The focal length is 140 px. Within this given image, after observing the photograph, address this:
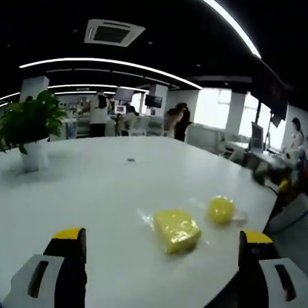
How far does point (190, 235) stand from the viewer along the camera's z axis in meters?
0.21

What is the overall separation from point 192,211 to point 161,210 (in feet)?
0.28

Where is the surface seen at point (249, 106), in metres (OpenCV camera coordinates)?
(3.104, -1.666, 3.505)

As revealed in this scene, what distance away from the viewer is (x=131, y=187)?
16.27 inches

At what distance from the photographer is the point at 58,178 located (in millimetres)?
378

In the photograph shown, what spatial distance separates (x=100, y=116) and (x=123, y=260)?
2.69 metres

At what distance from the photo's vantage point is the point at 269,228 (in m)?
0.25

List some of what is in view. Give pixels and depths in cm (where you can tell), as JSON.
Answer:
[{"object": "white table", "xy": [79, 186], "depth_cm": 36.4}, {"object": "square block", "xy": [176, 229], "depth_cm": 22.1}, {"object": "round block", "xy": [221, 209], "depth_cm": 29.9}, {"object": "potted plant", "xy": [31, 129]}]

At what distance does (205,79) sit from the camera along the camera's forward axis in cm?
383.5

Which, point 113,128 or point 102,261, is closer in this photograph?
point 102,261

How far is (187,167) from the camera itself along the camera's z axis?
0.64 meters

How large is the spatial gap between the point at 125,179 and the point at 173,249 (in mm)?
296

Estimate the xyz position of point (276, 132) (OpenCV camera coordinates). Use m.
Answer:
(3.486, -0.740, 2.669)

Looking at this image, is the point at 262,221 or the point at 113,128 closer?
the point at 262,221

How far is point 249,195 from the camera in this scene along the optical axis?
437 mm

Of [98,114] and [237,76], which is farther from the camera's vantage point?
[237,76]

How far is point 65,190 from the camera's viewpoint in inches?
12.94

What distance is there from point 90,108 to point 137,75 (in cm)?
322.4
